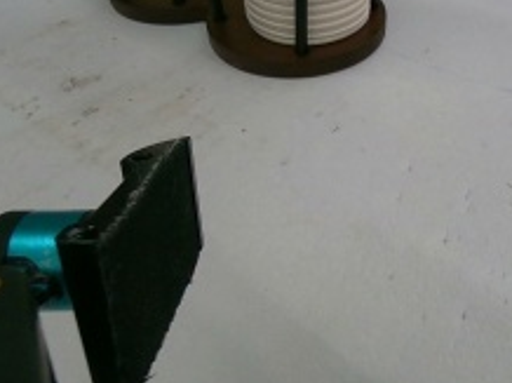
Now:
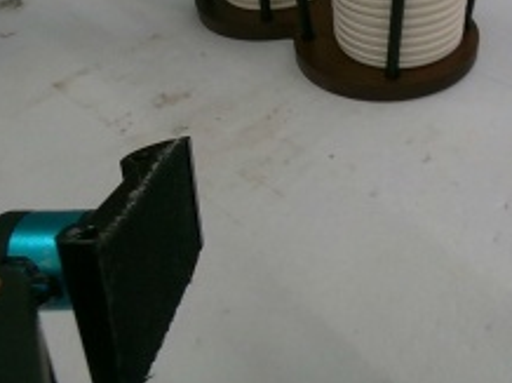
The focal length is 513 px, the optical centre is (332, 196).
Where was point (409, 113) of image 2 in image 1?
[320, 88]
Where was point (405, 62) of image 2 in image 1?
[313, 38]
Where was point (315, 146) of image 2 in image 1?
[228, 122]
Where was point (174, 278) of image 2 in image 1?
on the gripper
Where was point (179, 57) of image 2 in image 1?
[89, 42]
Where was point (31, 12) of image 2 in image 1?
out of view
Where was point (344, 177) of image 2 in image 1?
[255, 149]
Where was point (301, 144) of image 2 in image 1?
[214, 120]
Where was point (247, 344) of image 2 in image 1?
hidden
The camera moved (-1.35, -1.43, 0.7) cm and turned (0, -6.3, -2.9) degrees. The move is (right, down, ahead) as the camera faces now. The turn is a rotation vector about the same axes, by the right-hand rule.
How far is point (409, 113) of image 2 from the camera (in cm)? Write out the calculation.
In image 1: (320, 88)
Lens distortion: small
With the camera's turn undone = (320, 88) rotated by (0, 6.3, 2.9) degrees = (382, 89)
Shift in x = 382 − 409 = -27 px
Pixels from centre = 382 − 332 = 50 px
Depth = (focal length × move right − pixels from centre × move ahead) ÷ shift = (513 × (-1.35) − 50 × 0.7) ÷ (-27) = (-692.55 − 35) ÷ (-27) = -727.55 ÷ (-27) = 26.9 cm
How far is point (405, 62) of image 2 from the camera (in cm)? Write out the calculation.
In image 1: (313, 38)
Lens distortion: small
With the camera's turn undone = (313, 38) rotated by (0, 6.3, 2.9) degrees = (378, 38)
Shift in x = 378 − 405 = -27 px
Pixels from centre = 378 − 332 = 46 px
Depth = (focal length × move right − pixels from centre × move ahead) ÷ shift = (513 × (-1.35) − 46 × 0.7) ÷ (-27) = (-692.55 − 32.2) ÷ (-27) = -724.75 ÷ (-27) = 26.8 cm
